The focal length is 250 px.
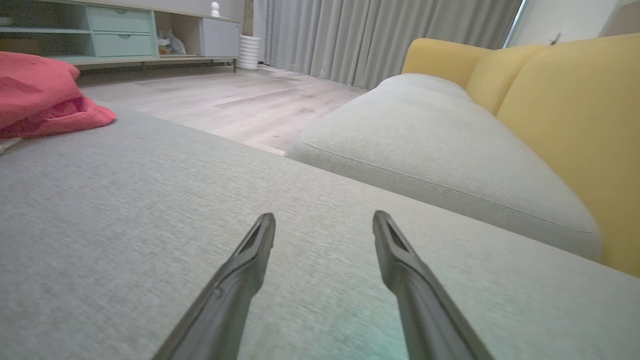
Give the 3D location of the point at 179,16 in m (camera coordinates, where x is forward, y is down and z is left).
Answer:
(2.133, -1.631, 1.256)

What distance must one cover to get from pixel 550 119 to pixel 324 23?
318.4 cm

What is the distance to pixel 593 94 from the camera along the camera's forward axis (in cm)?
54.3

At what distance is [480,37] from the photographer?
8.564 ft

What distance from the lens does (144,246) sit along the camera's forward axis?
0.133 m

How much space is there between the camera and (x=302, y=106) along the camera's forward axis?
6.434 feet

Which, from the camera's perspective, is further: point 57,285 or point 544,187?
point 544,187

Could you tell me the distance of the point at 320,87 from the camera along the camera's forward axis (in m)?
2.736

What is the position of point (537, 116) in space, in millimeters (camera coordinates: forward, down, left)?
(768, -268, -696)

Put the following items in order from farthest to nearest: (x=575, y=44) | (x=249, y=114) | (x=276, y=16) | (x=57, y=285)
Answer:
(x=276, y=16) > (x=249, y=114) > (x=575, y=44) > (x=57, y=285)

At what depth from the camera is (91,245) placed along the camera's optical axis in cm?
12.8

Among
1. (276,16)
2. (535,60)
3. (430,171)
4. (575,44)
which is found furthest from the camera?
(276,16)

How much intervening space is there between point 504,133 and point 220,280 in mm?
837

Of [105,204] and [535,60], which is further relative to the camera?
[535,60]

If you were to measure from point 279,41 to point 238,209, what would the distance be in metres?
3.908

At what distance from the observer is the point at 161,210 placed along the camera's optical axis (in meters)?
0.160

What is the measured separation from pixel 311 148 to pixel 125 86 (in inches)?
76.02

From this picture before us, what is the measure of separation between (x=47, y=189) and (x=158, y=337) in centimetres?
14.9

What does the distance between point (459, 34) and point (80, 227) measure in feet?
11.647

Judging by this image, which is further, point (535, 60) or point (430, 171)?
point (535, 60)

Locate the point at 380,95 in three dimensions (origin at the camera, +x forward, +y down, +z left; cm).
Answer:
(82.0, -34.7, -19.9)

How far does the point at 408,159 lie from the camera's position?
0.418 m

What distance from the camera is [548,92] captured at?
0.758 meters
